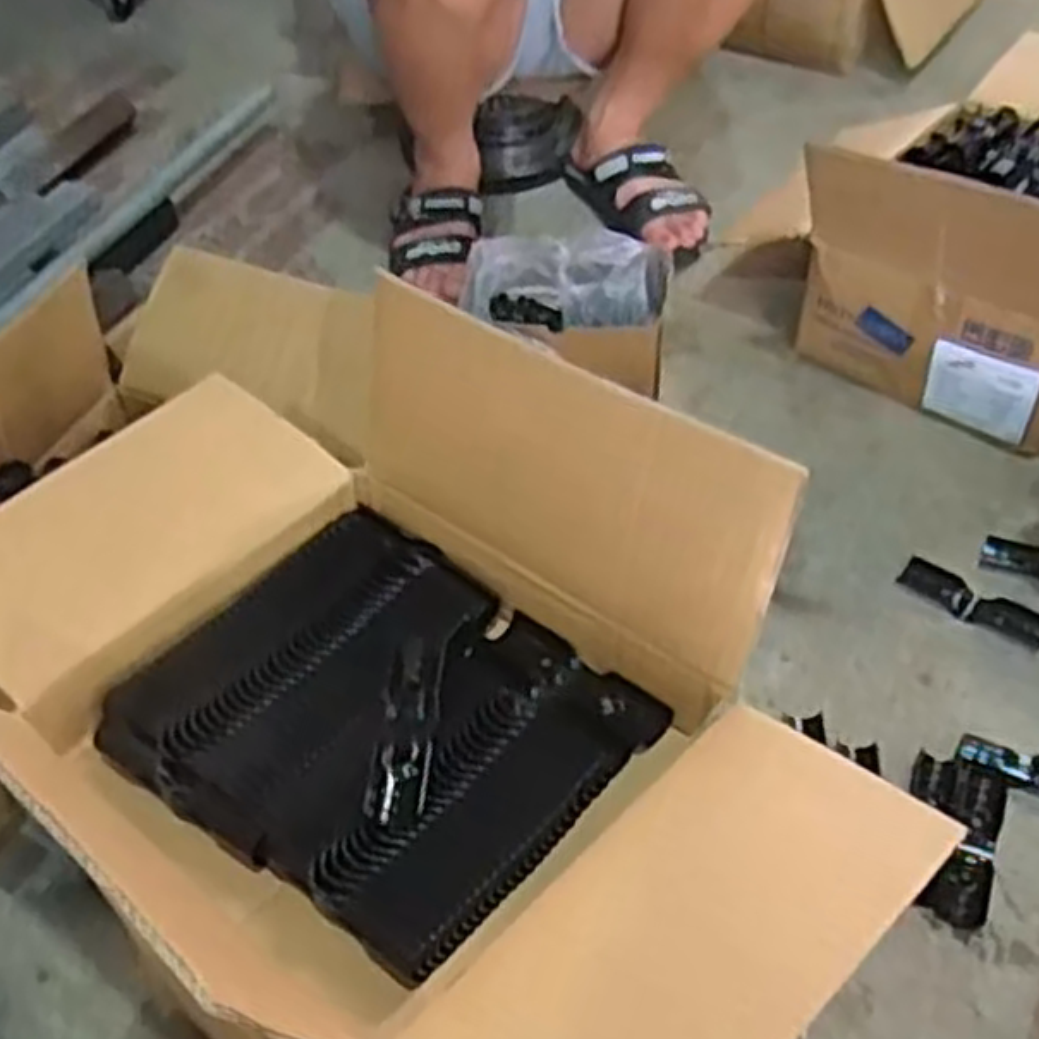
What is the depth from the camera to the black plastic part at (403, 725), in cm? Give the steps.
Edge pixels: (425, 641), (387, 832)
Physical span across the line of sight: about 11.1 cm
Span in pixels = sqrt((425 - 387)^2 + (832 - 641)^2) = 195 px
Focal length: about 1160 px
Distance = focal length * physical span / span in pixels = 1160 * 11.1 / 195 = 66.0 cm
